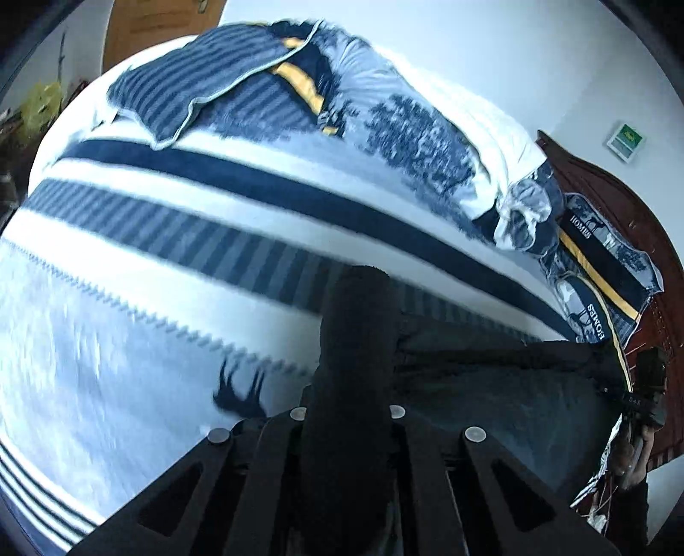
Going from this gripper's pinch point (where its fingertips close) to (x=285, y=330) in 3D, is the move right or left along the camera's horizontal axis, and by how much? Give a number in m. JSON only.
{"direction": "left", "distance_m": 0.061}

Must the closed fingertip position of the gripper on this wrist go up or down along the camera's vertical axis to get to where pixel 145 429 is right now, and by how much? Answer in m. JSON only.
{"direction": "down", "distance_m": 0.089}

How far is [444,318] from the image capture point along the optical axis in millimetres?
392

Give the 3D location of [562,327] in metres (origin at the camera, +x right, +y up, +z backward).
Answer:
(0.710, -0.105, -0.613)

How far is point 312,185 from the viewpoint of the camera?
45.0 centimetres

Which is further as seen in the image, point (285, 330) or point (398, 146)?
point (398, 146)

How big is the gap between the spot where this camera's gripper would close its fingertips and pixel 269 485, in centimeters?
8.5

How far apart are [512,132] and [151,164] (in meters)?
1.054

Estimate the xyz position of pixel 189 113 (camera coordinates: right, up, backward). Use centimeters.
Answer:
(-30.8, 36.6, -37.1)

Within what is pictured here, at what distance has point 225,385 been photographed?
0.226m

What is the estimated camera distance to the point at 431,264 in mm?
456

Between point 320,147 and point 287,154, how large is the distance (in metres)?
0.105

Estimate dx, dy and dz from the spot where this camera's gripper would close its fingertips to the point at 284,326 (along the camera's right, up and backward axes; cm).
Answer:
(-6.2, 0.0, -15.7)

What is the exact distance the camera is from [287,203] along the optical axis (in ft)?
1.311

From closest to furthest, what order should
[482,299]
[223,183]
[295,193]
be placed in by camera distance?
[223,183], [295,193], [482,299]

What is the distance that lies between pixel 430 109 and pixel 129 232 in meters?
0.700

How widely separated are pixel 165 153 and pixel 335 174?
35.3 cm

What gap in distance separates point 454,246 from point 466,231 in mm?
120

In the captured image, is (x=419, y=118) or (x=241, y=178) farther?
(x=419, y=118)

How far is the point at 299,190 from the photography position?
429 mm

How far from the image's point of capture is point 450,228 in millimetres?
569

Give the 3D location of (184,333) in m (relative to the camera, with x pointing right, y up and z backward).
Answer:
(-0.161, -0.040, -0.234)

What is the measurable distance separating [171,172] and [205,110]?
9.17 inches

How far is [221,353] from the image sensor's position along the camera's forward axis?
0.241 m

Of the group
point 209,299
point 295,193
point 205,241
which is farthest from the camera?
point 295,193

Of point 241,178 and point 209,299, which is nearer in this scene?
point 209,299

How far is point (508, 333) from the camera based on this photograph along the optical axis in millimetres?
450
